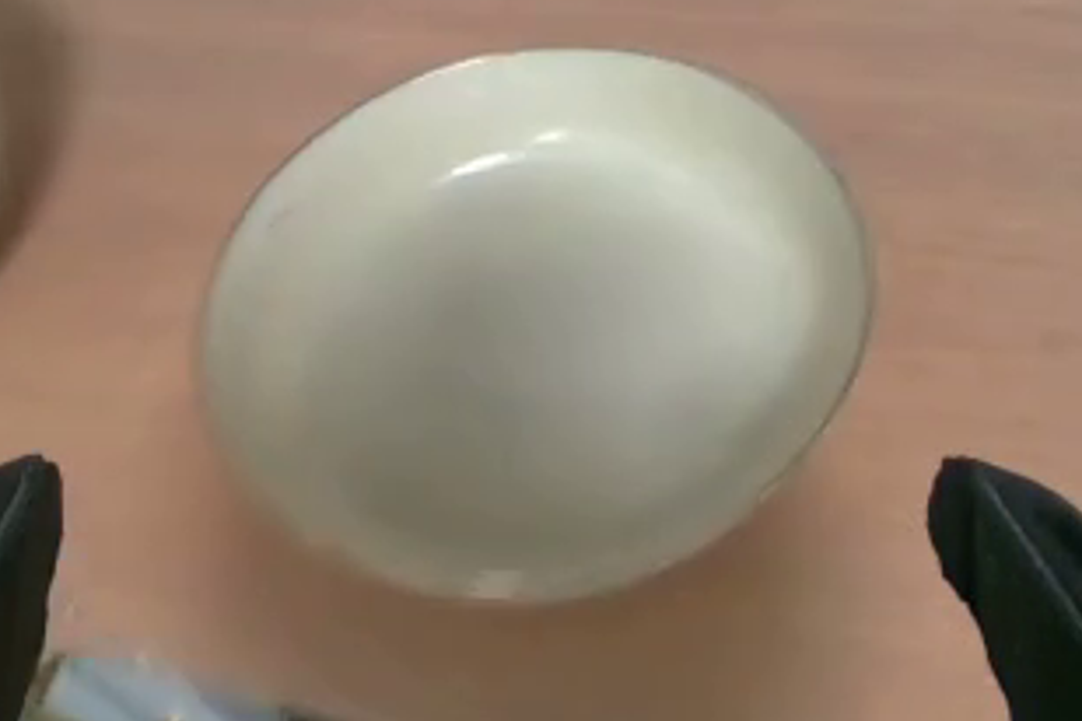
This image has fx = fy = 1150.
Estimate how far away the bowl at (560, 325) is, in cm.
25.7
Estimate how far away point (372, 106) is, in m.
0.291
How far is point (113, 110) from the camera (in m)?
0.347
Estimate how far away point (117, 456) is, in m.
0.281
